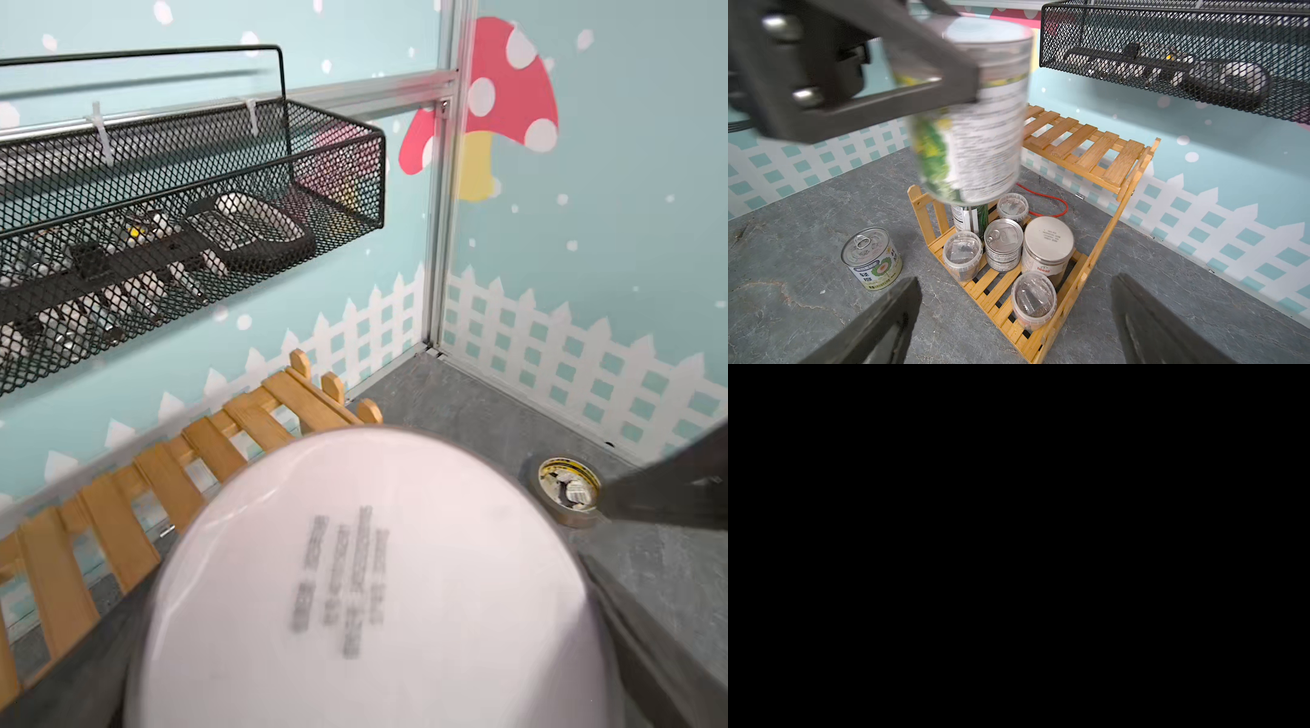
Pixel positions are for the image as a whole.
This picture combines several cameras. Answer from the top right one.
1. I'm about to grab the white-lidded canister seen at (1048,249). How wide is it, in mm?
81 mm.
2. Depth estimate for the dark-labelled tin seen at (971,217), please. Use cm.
39.1 cm.
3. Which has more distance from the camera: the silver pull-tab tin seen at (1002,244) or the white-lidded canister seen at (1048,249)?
The silver pull-tab tin.
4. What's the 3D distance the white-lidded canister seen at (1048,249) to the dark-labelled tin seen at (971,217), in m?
0.155 m.
